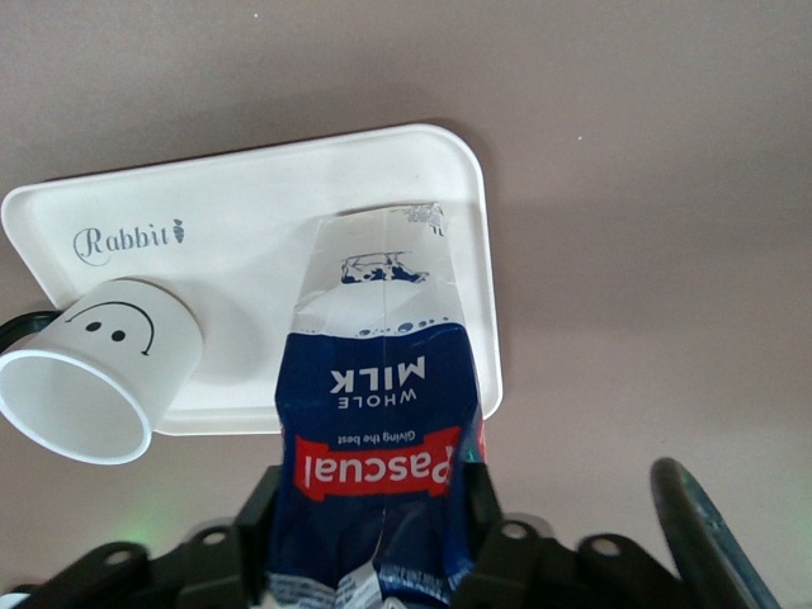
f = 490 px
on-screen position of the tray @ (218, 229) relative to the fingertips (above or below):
Above
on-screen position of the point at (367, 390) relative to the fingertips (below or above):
Above
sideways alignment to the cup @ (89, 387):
Left: 196 millimeters
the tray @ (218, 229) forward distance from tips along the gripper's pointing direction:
151 millimeters
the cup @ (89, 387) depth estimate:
318 millimeters
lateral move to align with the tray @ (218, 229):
Left: 105 millimeters
